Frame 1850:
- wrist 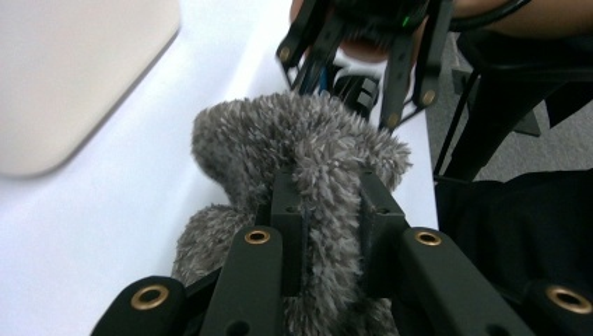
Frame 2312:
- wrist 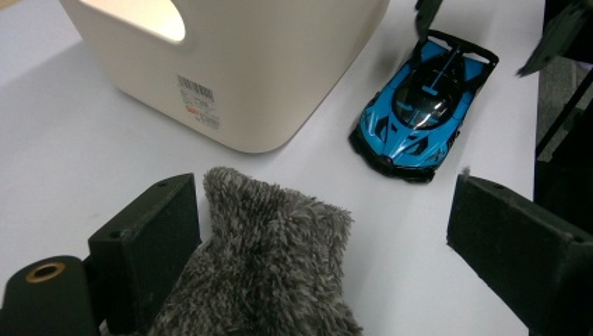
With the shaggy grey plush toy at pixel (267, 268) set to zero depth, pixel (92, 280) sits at -46 mm.
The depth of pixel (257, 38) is 132 mm.
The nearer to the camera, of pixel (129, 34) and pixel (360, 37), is pixel (129, 34).
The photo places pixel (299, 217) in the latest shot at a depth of 113 mm.
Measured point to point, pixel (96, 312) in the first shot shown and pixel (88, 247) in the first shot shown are 48 mm apart.
